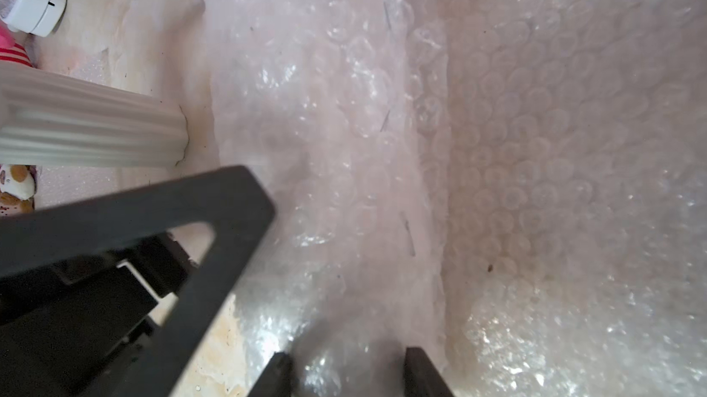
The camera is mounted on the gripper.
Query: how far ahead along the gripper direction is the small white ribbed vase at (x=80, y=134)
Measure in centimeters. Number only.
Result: 13.3
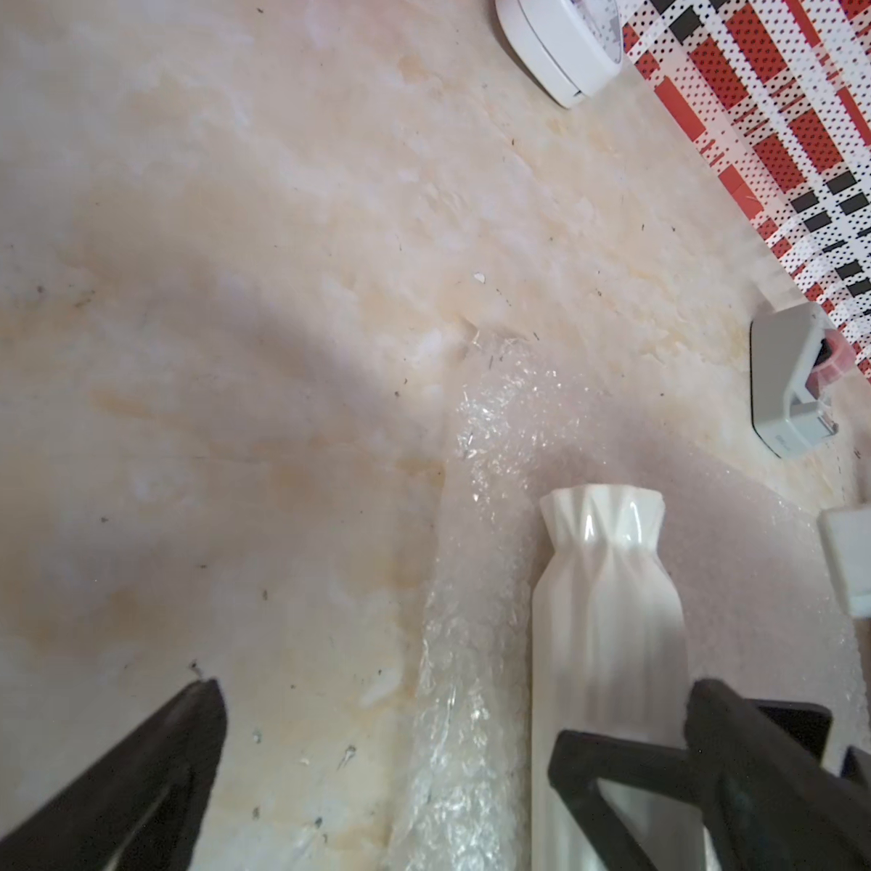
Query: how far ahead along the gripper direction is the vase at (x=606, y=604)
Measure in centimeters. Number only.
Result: 7.5
